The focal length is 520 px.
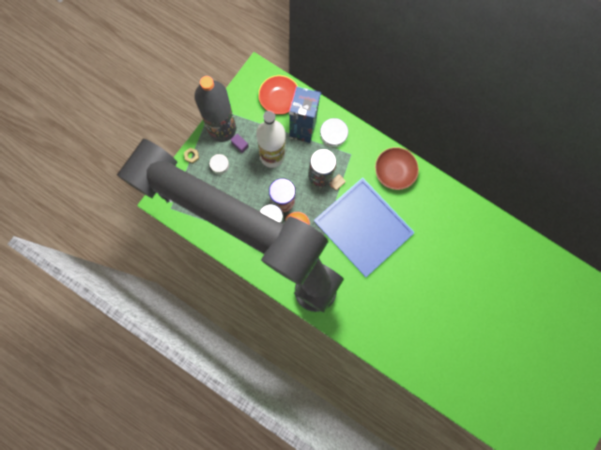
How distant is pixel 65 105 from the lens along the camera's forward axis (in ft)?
7.897

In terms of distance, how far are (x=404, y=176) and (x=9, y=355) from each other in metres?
1.787

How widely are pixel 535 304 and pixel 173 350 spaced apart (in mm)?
1047

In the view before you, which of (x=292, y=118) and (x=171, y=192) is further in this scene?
(x=292, y=118)

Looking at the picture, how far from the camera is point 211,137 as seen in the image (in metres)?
1.571

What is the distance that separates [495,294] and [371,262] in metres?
0.371

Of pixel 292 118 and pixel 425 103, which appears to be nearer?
pixel 292 118

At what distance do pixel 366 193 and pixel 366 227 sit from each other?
103mm

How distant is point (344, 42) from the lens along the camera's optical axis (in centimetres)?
171.0

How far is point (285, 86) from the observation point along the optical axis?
161.7cm

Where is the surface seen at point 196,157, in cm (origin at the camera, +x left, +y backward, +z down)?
(30.7, -155.3, -19.9)

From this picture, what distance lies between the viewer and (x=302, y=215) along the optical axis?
149.3 cm

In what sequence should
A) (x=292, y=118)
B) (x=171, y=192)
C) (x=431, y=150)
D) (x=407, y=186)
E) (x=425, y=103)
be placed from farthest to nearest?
(x=431, y=150)
(x=425, y=103)
(x=407, y=186)
(x=292, y=118)
(x=171, y=192)

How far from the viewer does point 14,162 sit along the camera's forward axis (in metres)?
2.350

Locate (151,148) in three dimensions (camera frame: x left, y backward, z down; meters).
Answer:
(0.321, -1.129, -0.165)

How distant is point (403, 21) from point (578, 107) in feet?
1.664

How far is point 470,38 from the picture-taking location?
133.5cm

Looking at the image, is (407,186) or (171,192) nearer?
(171,192)

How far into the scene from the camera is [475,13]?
49.14 inches

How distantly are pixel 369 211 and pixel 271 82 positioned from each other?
49.5 centimetres

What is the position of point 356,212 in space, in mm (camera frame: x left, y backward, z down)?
(-165, -1553, -38)

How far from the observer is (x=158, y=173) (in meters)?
1.110

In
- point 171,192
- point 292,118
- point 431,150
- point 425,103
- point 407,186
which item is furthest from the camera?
point 431,150
